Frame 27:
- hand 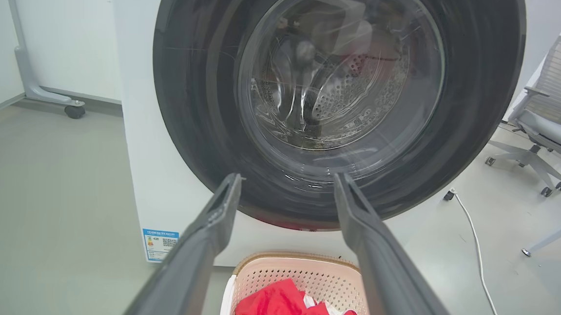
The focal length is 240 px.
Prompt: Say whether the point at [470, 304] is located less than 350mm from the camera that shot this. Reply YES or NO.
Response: NO

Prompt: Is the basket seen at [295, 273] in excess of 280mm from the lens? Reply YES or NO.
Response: YES

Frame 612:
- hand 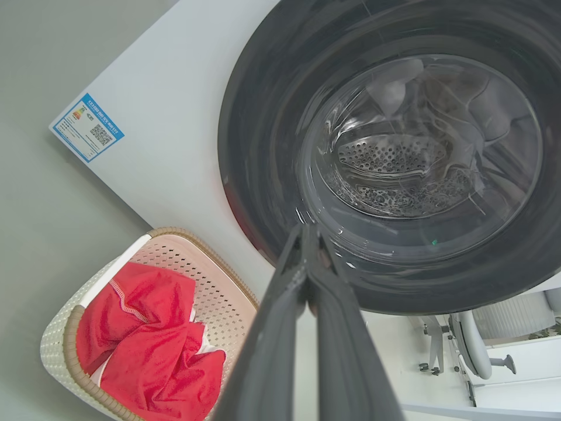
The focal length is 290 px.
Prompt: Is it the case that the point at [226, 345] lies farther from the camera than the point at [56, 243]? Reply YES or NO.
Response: YES

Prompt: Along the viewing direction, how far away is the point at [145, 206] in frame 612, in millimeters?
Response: 509mm

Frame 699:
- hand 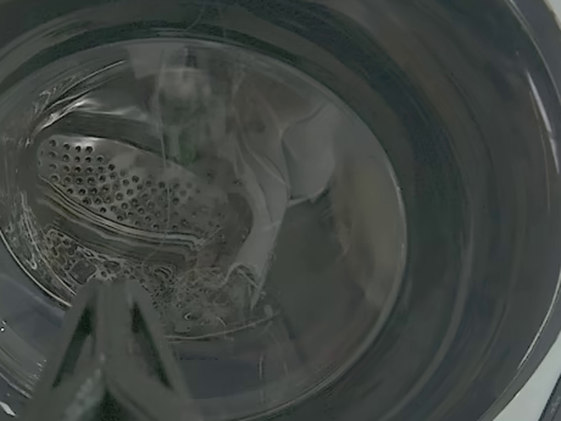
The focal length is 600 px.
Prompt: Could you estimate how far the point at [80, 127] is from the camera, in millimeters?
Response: 359mm

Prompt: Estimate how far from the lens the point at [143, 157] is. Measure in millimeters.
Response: 382mm

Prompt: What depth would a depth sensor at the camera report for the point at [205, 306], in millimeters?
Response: 437mm

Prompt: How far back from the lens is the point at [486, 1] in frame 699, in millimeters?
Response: 318mm

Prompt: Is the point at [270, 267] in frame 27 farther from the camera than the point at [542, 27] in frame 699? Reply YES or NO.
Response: YES

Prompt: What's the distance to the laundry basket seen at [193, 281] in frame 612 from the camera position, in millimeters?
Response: 481mm

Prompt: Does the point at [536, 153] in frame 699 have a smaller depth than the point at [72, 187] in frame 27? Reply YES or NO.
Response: YES

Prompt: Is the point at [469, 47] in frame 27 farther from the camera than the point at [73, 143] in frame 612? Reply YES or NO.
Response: NO

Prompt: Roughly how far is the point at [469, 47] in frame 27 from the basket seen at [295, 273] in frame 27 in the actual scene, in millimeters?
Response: 492mm

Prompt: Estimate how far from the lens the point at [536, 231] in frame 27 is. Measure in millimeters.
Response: 1128mm

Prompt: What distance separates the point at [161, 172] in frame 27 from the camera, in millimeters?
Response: 412mm

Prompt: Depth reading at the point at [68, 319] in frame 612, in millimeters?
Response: 331mm

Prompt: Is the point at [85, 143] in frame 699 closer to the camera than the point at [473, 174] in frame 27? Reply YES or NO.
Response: YES

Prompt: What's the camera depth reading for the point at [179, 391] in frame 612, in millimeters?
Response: 433mm

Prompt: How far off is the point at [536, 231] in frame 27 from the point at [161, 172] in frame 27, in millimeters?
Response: 1748mm

